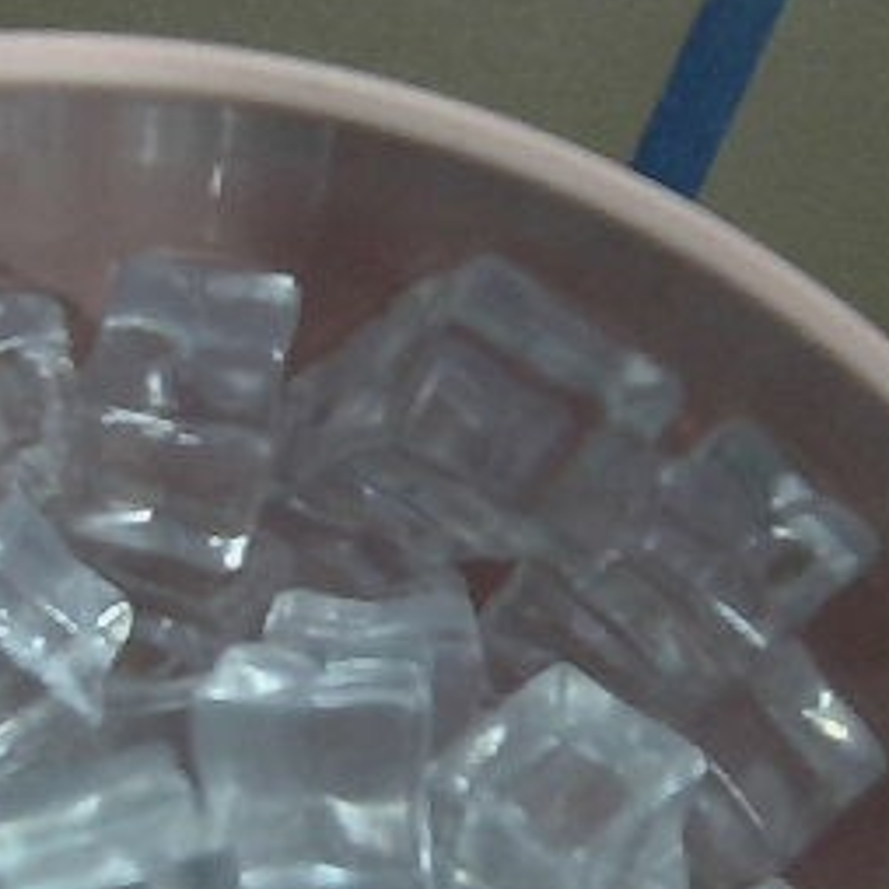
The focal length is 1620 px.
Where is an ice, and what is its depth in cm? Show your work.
Location: (306, 750)
Edge pixels: (201, 785), (421, 785)
Size in the image = 421 - 201 = 220 px
Actual size ≈ 2.2 cm
Depth = focal length * actual size / size in the image = 1620 * 2.2 / 220 = 16.2 cm
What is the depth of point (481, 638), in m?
0.17
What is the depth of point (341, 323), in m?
0.16
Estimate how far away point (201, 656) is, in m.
0.18
